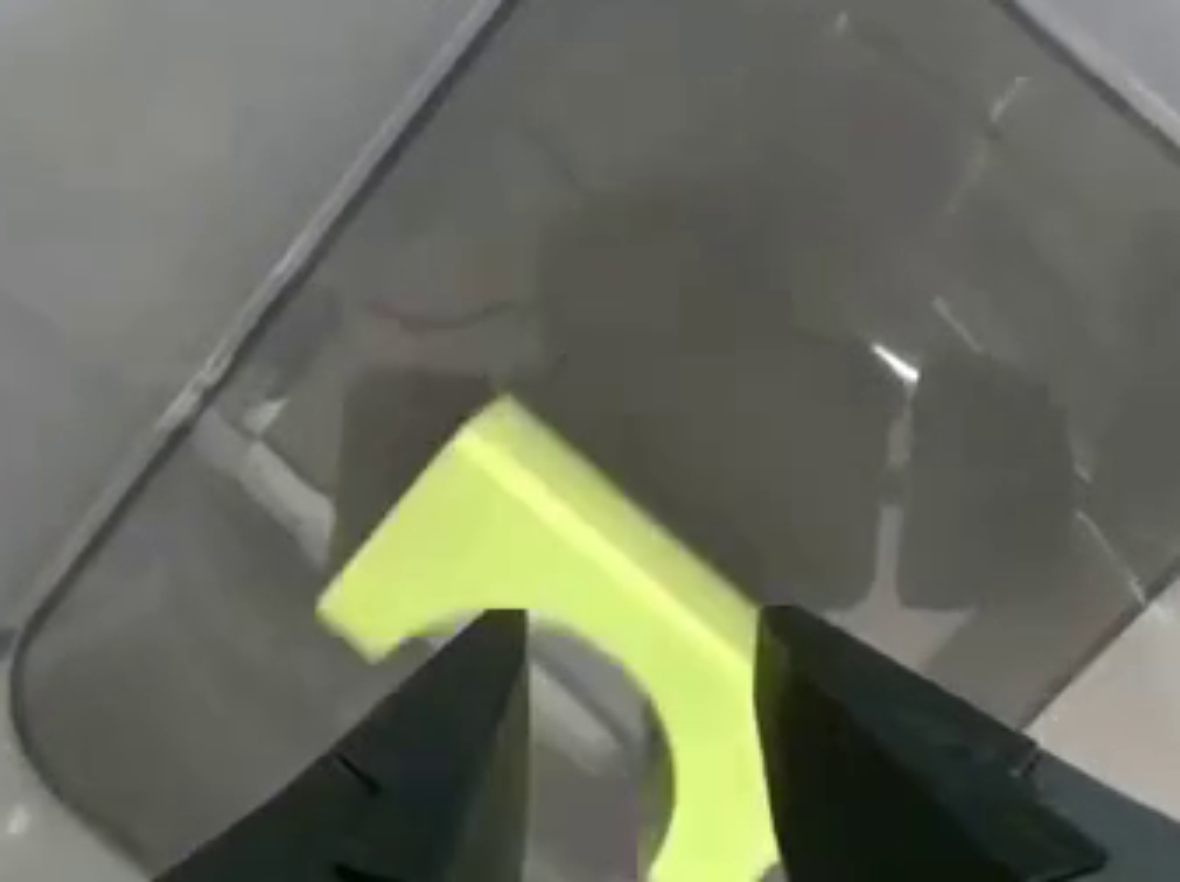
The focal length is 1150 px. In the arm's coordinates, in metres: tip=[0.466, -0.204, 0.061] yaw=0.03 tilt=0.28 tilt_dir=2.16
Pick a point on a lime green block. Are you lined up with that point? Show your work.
Lime green block: at (512, 568)
Where the gripper would land: (682, 625)
Error right in the picture ~ -0.019 m
Error up in the picture ~ 0.007 m
Picture right, in the arm's axes = (cos(yaw), sin(yaw)) = (cos(0.03), sin(0.03)) = (1.000, 0.030)
Picture up, in the arm's axes = (-sin(yaw), cos(yaw)) = (-0.030, 1.000)
Move = error right * picture right + error up * picture up = -0.019 * (1.000, 0.030) + 0.007 * (-0.030, 1.000) = (-0.019, 0.006) m
Goal = tip + move = (0.466, -0.204) + (-0.019, 0.006) = (0.447, -0.198) m
Distance to move = sqrt((-0.019)**2 + 0.006**2) = 0.01992 m
Lined up (within 0.02 m)? 0.01992 < 0.02, so yes
